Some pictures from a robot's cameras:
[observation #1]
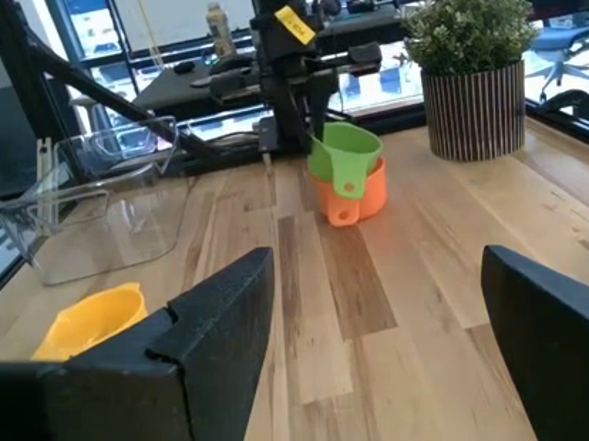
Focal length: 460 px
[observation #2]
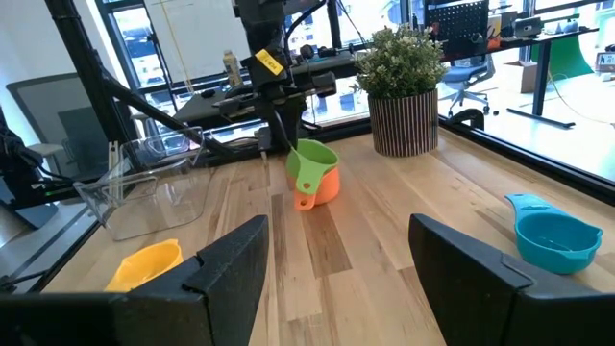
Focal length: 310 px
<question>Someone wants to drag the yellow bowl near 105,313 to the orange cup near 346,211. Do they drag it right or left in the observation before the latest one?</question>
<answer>right</answer>
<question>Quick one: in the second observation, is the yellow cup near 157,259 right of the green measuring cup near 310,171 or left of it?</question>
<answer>left</answer>
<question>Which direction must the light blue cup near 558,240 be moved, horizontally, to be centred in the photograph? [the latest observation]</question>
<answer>left</answer>
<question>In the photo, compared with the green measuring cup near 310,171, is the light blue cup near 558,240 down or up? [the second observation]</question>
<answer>down</answer>
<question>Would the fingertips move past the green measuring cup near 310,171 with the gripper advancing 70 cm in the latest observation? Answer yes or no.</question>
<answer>yes</answer>
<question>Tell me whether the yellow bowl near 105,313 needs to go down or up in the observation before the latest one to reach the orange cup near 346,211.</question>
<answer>up</answer>
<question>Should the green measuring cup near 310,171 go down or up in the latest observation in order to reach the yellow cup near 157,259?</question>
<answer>down</answer>
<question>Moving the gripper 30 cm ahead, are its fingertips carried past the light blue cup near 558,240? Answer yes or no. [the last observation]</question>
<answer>yes</answer>
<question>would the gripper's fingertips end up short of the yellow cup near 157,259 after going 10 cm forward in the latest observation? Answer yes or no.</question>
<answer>yes</answer>
